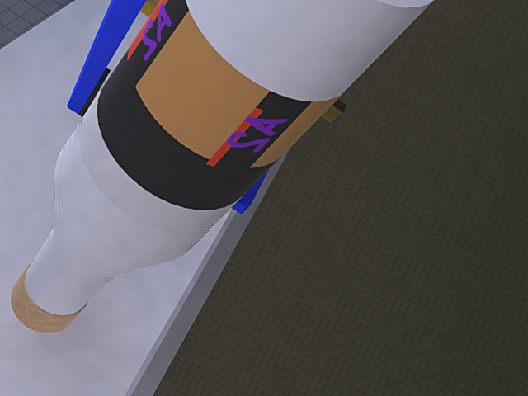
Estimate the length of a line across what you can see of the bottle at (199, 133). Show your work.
Actual size ≈ 5.7 cm
Opposite edges: (122, 58), (252, 185)
Apparent size = √((252 - 122)² + (185 - 58)²) = 182 px
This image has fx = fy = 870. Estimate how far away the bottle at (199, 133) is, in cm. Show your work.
Depth = focal length · actual size / apparent size = 870 · 5.7 / 182 = 27.2 cm
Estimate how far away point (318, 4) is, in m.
0.216
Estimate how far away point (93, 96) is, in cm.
30.4
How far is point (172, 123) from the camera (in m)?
0.256
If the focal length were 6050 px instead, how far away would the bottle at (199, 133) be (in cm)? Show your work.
Depth = focal length · actual size / apparent size = 6050 · 5.7 / 182 = 189.5 cm
